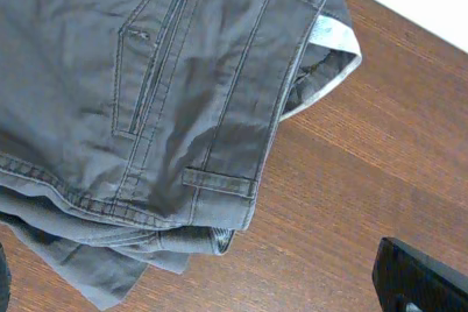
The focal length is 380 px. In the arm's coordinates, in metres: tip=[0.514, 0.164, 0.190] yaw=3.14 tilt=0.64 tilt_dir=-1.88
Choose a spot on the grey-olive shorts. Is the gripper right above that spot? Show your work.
Grey-olive shorts: at (89, 91)
Spot straight below the gripper: (141, 213)
Gap right in the picture ~ -0.037 m
Gap up in the picture ~ 0.080 m
Picture right, in the arm's axes = (cos(yaw), sin(yaw)) = (cos(3.14), sin(3.14)) = (-1.000, 0.002)
Picture up, in the arm's axes = (-sin(yaw), cos(yaw)) = (-0.002, -1.000)
Move = gap right * picture right + gap up * picture up = -0.037 * (-1.000, 0.002) + 0.080 * (-0.002, -1.000) = (0.037, -0.080) m
New position = tip + move = (0.514, 0.164) + (0.037, -0.080) = (0.551, 0.084) m
Length of the move = sqrt(0.037**2 + (-0.080)**2) = 0.088 m
Lined up (within 0.02 m)? 0.088 >= 0.02, so no
